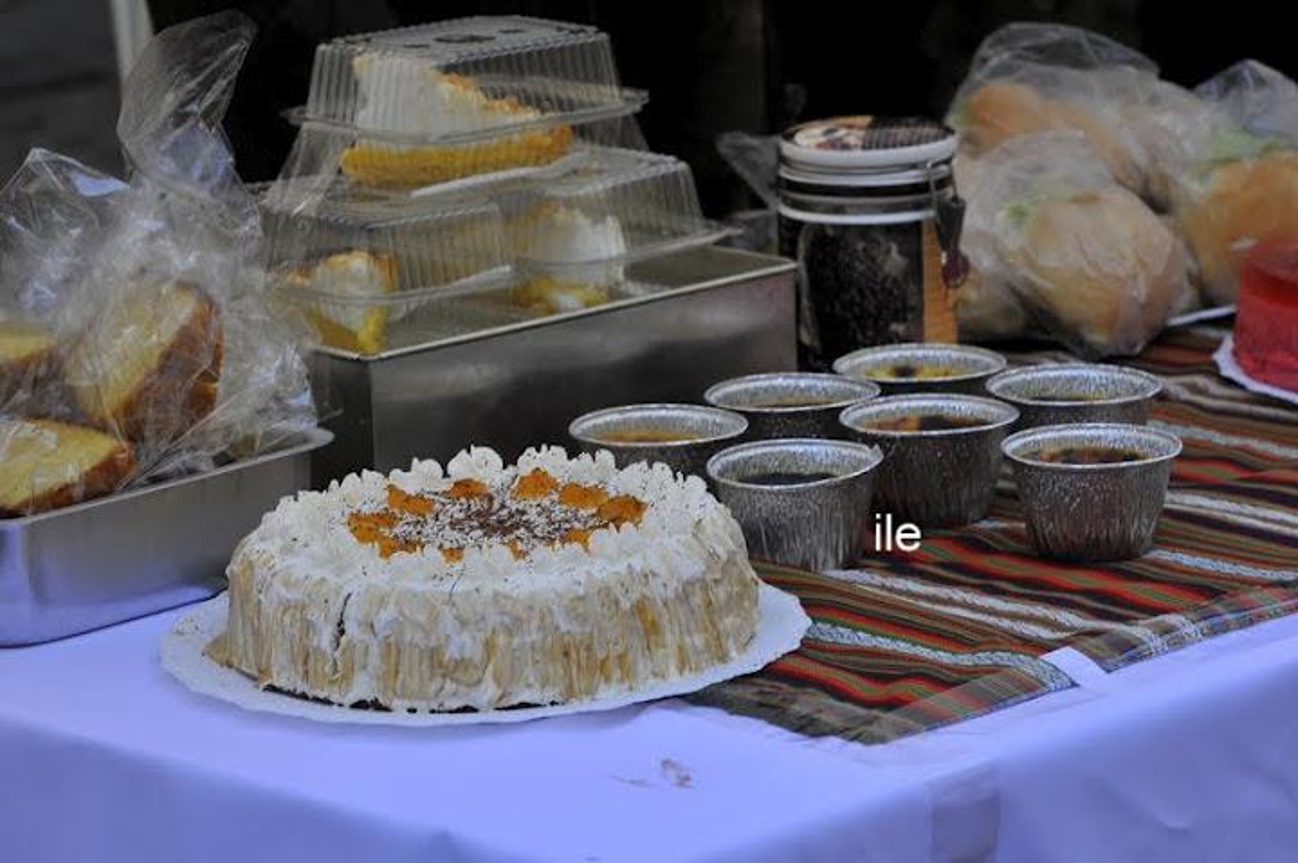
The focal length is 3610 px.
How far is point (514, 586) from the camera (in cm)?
171.5
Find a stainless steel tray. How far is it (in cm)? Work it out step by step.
Location: (561, 363)
Edge pixels: (316, 453), (792, 298)
Size in the image = sqrt((792 - 316)^2 + (453 - 298)^2) = 501 px
True size: about 29.4 cm
Distance from the camera = focal length * true size / size in the image = 3610 * 29.4 / 501 = 211.8 cm
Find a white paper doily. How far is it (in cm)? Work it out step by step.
Location: (255, 698)
Edge pixels: (173, 676), (801, 638)
Size in the image = sqrt((801 - 173)^2 + (676 - 638)^2) = 629 px
True size: about 31.1 cm
Distance from the camera = focal length * true size / size in the image = 3610 * 31.1 / 629 = 178.5 cm
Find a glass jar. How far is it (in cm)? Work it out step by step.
Location: (871, 233)
Edge pixels: (868, 118), (873, 345)
Size in the image = sqrt((873 - 868)^2 + (345 - 118)^2) = 227 px
True size: about 13.9 cm
Distance from the camera = focal length * true size / size in the image = 3610 * 13.9 / 227 = 221.1 cm
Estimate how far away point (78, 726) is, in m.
1.753
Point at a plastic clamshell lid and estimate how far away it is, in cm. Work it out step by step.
Location: (453, 159)
Edge pixels: (283, 170), (644, 145)
Size in the image = sqrt((644 - 283)^2 + (170 - 145)^2) = 362 px
True size: about 21.4 cm
Distance from the camera = focal length * true size / size in the image = 3610 * 21.4 / 362 = 213.4 cm
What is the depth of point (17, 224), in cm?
195.3
